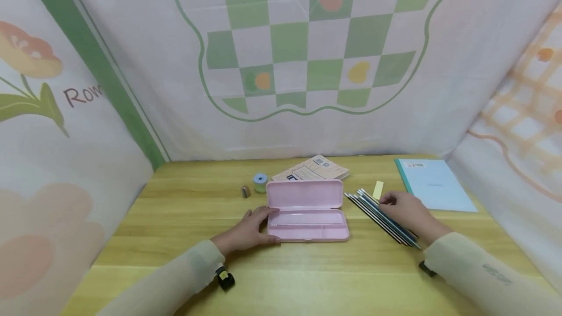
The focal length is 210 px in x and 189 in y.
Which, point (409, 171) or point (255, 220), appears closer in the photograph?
point (255, 220)

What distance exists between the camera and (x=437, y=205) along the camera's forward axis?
1.832 ft

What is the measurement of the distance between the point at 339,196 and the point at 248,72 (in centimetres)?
42.9

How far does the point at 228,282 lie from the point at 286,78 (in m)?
0.545

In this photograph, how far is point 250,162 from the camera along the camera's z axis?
0.796 m

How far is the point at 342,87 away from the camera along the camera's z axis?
55.1 centimetres

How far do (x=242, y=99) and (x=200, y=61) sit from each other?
0.144 meters

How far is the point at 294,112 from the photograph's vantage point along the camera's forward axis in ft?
2.057

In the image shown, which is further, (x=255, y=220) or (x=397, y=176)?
(x=397, y=176)

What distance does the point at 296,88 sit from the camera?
55.9 centimetres

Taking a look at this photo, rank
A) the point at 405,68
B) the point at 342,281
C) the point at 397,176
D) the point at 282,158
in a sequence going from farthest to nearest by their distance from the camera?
the point at 282,158, the point at 397,176, the point at 405,68, the point at 342,281

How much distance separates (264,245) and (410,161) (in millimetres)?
559

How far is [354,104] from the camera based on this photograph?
59.2 cm

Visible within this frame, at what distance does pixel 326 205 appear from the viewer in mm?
570

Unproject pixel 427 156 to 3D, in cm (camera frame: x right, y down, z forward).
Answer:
(52.0, -0.6, 69.6)

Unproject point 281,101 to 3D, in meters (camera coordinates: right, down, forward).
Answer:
(0.032, -0.176, 0.592)

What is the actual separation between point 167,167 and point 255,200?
38.9cm

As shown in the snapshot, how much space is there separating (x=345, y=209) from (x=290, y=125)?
0.323 meters

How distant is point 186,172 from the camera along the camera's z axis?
2.504 feet

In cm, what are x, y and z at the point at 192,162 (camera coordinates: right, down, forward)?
(-30.3, 1.9, 81.2)

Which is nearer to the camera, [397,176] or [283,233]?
[283,233]

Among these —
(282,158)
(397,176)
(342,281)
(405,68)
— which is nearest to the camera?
(342,281)

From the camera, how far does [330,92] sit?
564mm
